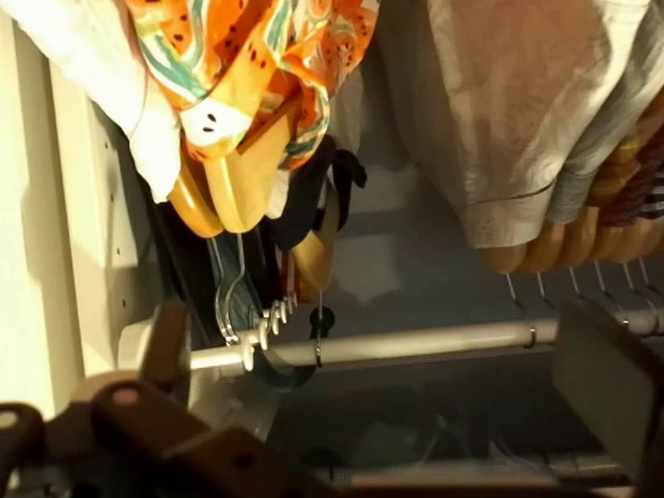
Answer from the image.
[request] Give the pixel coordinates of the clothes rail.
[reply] <436, 343>
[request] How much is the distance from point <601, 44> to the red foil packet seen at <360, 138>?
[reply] not in the image
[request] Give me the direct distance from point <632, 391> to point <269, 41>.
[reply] around 28.8 cm
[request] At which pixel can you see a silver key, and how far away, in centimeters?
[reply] not in frame
